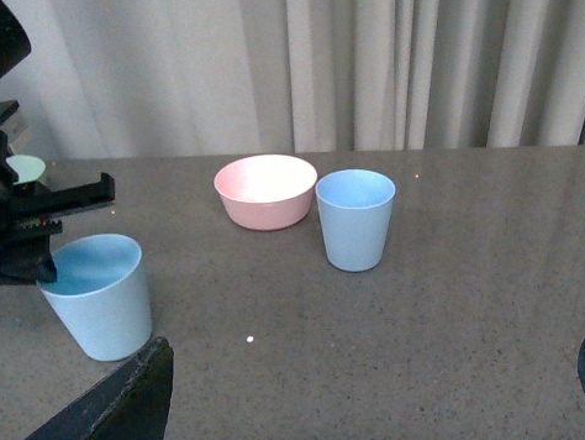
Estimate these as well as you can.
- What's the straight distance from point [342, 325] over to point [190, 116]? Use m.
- Around 0.442 meters.
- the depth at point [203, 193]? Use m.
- Around 0.664 meters.
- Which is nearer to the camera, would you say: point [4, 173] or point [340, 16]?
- Point [4, 173].
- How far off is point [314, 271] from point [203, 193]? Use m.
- Around 0.231 meters.
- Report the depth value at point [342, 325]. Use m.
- Around 0.430 meters.
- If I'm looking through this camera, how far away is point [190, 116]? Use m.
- Around 0.744 meters.
